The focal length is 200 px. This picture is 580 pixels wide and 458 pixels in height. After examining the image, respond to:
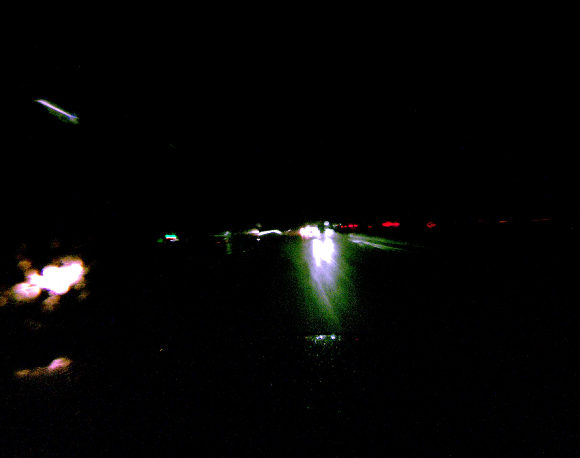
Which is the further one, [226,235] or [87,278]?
[226,235]

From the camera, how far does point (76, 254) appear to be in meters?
3.07

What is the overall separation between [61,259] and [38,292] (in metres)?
0.57

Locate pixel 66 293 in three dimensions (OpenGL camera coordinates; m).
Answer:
(-3.39, -0.93, -3.08)

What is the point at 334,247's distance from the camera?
16.2 m

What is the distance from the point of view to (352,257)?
1091 cm

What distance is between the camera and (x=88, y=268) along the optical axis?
3223mm

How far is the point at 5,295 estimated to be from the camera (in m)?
3.06

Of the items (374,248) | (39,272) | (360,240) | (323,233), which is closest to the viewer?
(39,272)

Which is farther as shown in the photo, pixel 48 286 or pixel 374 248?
pixel 374 248

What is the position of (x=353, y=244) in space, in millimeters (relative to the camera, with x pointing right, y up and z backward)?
(5666, -1200, -18437)

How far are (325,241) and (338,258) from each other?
13.6 m

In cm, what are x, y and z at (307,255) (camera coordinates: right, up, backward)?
(96, -146, -1202)

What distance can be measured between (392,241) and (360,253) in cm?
329

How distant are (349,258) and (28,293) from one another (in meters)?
10.4

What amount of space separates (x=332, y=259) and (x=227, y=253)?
5275 millimetres

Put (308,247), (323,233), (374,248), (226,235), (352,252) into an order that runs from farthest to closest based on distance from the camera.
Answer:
(323,233) → (308,247) → (374,248) → (352,252) → (226,235)

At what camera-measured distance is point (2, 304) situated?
3.03 m

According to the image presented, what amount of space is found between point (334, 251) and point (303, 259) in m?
3.93

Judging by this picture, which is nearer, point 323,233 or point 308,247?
point 308,247

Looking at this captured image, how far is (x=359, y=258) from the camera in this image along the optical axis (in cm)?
1058

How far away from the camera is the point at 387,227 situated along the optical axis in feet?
67.5

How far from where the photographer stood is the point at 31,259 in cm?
292
